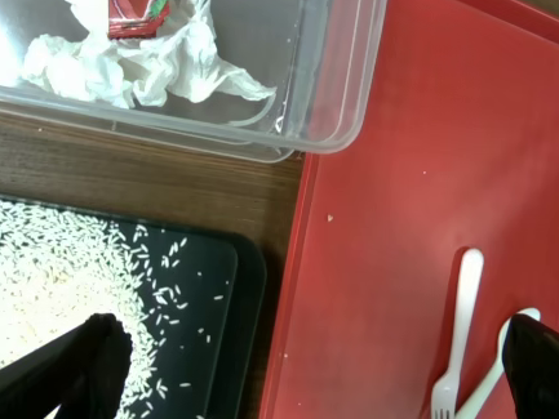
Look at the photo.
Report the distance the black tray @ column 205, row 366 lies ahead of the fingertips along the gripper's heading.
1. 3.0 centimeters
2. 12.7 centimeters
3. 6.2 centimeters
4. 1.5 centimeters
2

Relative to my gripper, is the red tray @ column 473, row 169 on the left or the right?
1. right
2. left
1

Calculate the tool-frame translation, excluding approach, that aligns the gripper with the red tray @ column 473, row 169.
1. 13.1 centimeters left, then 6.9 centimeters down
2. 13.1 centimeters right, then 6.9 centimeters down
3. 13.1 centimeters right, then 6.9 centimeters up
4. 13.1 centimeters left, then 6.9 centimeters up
2

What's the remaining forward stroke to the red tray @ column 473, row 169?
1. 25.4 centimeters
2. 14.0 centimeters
1

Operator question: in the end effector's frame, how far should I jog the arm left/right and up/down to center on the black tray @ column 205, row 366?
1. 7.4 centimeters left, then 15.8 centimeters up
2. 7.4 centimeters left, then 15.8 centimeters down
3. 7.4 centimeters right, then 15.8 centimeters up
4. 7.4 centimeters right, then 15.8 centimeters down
2

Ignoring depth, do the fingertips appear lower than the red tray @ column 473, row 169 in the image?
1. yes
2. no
1

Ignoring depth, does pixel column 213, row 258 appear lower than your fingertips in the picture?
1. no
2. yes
1

